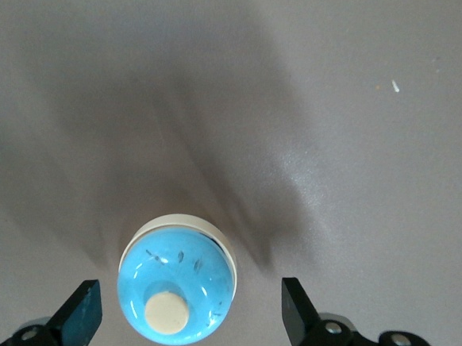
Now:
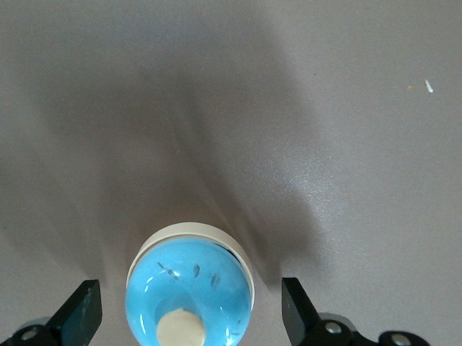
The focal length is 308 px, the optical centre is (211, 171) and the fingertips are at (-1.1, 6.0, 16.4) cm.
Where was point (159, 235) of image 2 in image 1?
[149, 225]
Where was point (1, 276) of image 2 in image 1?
[4, 265]
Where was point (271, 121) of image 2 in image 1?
[260, 118]
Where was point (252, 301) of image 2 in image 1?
[235, 284]
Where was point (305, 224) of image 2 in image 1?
[294, 213]
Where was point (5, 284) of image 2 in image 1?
[9, 272]
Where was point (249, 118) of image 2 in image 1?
[241, 115]
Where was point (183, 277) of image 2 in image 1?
[168, 263]
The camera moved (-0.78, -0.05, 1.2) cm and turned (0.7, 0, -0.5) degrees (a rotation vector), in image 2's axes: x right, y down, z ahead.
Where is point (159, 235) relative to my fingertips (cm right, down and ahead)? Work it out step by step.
Match in image 1: (149, 225)
Lens distortion: small, but the point shifts too little to triangulate reliably
Estimated depth ≈ 14.8 cm
Right of the camera = (x - centre x) · depth / focal length = (159 - 211) · 14.8 / 308 = -2.5 cm
Down from the camera = (y - centre y) · depth / focal length = (235 - 171) · 14.8 / 308 = 3.1 cm
Offset = (right, down, depth) - fingertips = (-2.5, 3.1, 14.8) - (-1.1, 6.0, 16.4) = (-1.4, -2.9, -1.6) cm
If I closed now, would that point be between the fingertips? no
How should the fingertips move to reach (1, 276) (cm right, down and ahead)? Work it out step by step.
Match in image 1: (4, 265)
Lens distortion: small
With the camera's turn undone = (4, 265) rotated by (-0.7, 0, 0.5) degrees = (2, 267)
Disparity in y = 267 - 276 = -9 px, too small to triangulate
Estimated depth ≈ 16.3 cm
Right of the camera ≈ -11.3 cm
Down from the camera ≈ 5.6 cm
Offset = (right, down, depth) - fingertips = (-11.3, 5.6, 16.3) - (-1.1, 6.0, 16.4) = (-10.2, -0.4, -0.1) cm
If I closed now, would that point be between the fingertips? no
